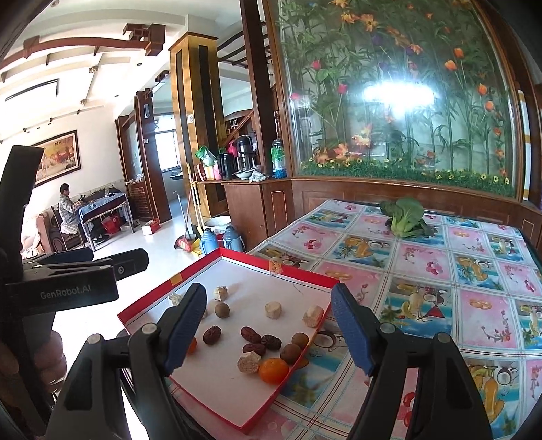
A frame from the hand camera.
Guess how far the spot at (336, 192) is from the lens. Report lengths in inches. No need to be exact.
around 56 in
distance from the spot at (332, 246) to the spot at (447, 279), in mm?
around 275 mm
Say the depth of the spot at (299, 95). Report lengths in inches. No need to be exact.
around 55 in
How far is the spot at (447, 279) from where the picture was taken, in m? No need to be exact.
around 0.28 m
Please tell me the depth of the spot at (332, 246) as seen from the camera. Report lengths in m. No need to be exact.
around 0.48 m
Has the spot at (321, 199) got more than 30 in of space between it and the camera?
yes
